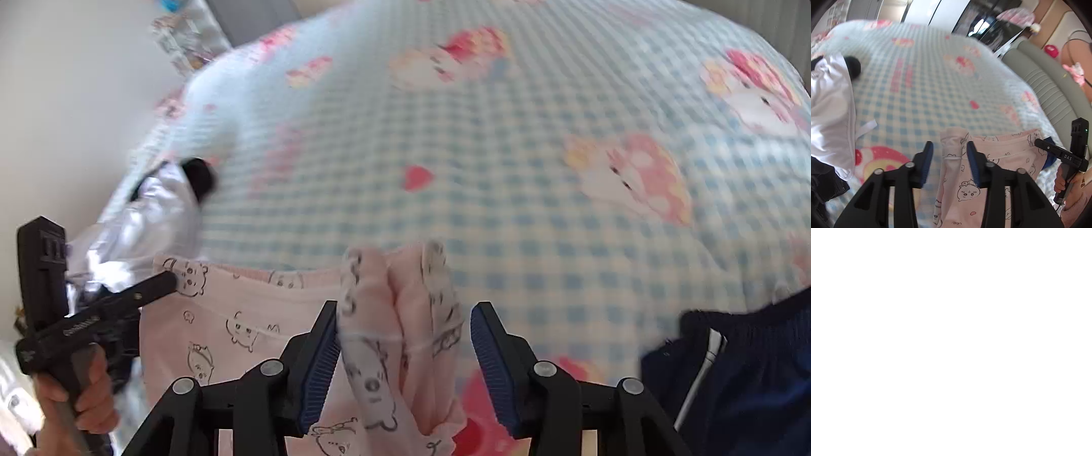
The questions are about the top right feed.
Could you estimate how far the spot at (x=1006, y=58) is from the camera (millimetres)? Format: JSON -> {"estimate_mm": 1055}
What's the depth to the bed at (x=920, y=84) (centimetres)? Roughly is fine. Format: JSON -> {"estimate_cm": 32}
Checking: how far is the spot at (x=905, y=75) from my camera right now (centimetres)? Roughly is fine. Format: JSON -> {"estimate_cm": 31}
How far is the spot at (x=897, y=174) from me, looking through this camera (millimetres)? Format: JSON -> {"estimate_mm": 64}
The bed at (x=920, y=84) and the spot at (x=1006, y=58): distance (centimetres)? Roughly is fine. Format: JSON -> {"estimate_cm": 125}
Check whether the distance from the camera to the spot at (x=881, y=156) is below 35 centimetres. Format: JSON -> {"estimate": true}
